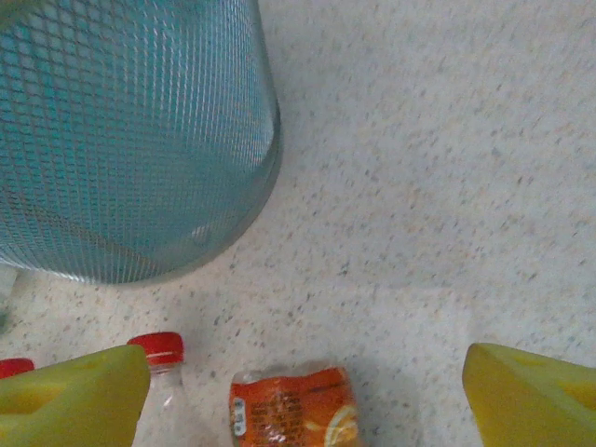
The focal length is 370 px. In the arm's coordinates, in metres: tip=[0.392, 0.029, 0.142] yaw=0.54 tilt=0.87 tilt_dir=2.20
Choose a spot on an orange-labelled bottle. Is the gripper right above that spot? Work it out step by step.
Orange-labelled bottle: at (293, 410)
Going straight down, the gripper lands at: (323, 372)
Gap right in the picture ≈ -0.013 m
Gap up in the picture ≈ -0.016 m
Picture right, in the arm's axes = (cos(yaw), sin(yaw)) = (cos(0.54), sin(0.54)) = (0.858, 0.514)
Picture up, in the arm's axes = (-sin(yaw), cos(yaw)) = (-0.514, 0.858)
Move = gap right * picture right + gap up * picture up = -0.013 * (0.858, 0.514) + (-0.016) * (-0.514, 0.858) = (-0.003, -0.020) m
Goal = tip + move = (0.392, 0.029) + (-0.003, -0.020) = (0.389, 0.009) m
Length of the move = sqrt((-0.003)^2 + (-0.020)^2) = 0.02022 m
Lined up (within 0.02 m)? 0.02022 >= 0.02, so no
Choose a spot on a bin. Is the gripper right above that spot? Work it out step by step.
Bin: at (131, 140)
Going straight down, the gripper lands at: (323, 372)
Gap right in the picture ≈ -0.061 m
Gap up in the picture ≈ 0.075 m
Picture right, in the arm's axes = (cos(yaw), sin(yaw)) = (cos(0.54), sin(0.54)) = (0.858, 0.514)
Picture up, in the arm's axes = (-sin(yaw), cos(yaw)) = (-0.514, 0.858)
Move = gap right * picture right + gap up * picture up = -0.061 * (0.858, 0.514) + 0.075 * (-0.514, 0.858) = (-0.091, 0.033) m
Goal = tip + move = (0.392, 0.029) + (-0.091, 0.033) = (0.301, 0.062) m
Length of the move = sqrt((-0.091)^2 + 0.033^2) = 0.097 m
Lined up (within 0.02 m)? 0.097 >= 0.02, so no
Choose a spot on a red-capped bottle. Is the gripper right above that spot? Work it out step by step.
Red-capped bottle: at (159, 358)
Going straight down, the gripper lands at: (323, 372)
Gap right in the picture ≈ -0.086 m
Gap up in the picture ≈ 0.008 m
Picture right, in the arm's axes = (cos(yaw), sin(yaw)) = (cos(0.54), sin(0.54)) = (0.858, 0.514)
Picture up, in the arm's axes = (-sin(yaw), cos(yaw)) = (-0.514, 0.858)
Move = gap right * picture right + gap up * picture up = -0.086 * (0.858, 0.514) + 0.008 * (-0.514, 0.858) = (-0.078, -0.037) m
Goal = tip + move = (0.392, 0.029) + (-0.078, -0.037) = (0.314, -0.008) m
Length of the move = sqrt((-0.078)^2 + (-0.037)^2) = 0.086 m
Lined up (within 0.02 m)? 0.086 >= 0.02, so no
